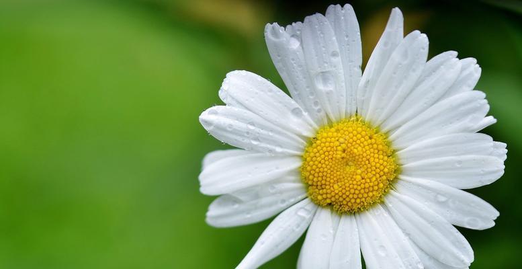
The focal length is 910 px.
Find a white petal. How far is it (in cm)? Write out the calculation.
Position in the image: (347, 50)
Opposite edges: (339, 5), (354, 113)
Size in the image = sqrt((354 - 339)^2 + (113 - 5)^2) = 109 px
Physical size: about 1.8 cm
Depth = focal length * physical size / size in the image = 910 * 1.8 / 109 = 15.0 cm
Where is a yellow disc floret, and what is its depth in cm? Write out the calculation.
Position in the image: (349, 166)
Opposite edges: (308, 193), (387, 140)
Size in the image = sqrt((387 - 308)^2 + (193 - 140)^2) = 95 px
Physical size: about 1.6 cm
Depth = focal length * physical size / size in the image = 910 * 1.6 / 95 = 15.3 cm
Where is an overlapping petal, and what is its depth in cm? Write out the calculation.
Position in the image: (255, 202)
Opposite edges: (206, 218), (303, 187)
Size in the image = sqrt((303 - 206)^2 + (218 - 187)^2) = 102 px
Physical size: about 1.7 cm
Depth = focal length * physical size / size in the image = 910 * 1.7 / 102 = 15.2 cm
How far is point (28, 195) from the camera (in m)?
0.187
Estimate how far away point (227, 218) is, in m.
0.151
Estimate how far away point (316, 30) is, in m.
0.149
